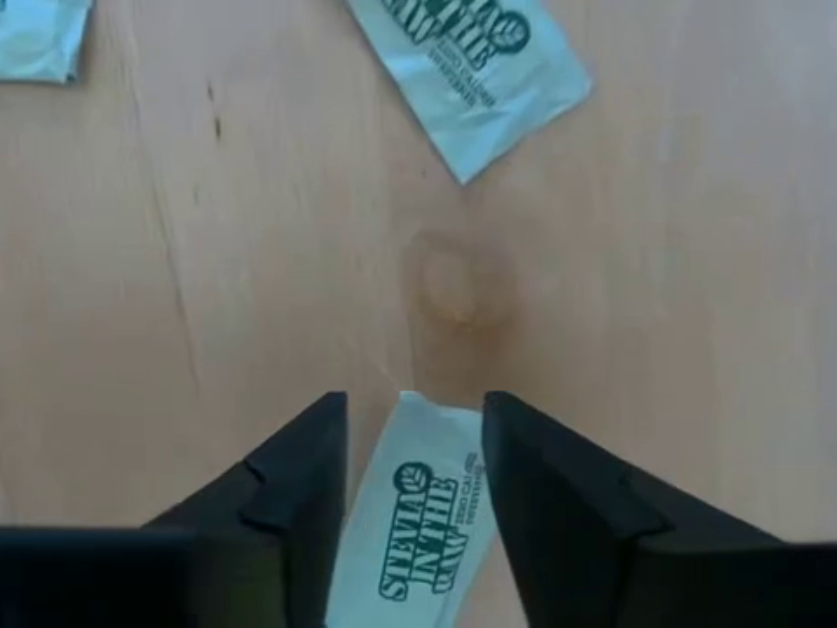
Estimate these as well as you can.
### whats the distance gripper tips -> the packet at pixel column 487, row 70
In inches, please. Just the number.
2.9

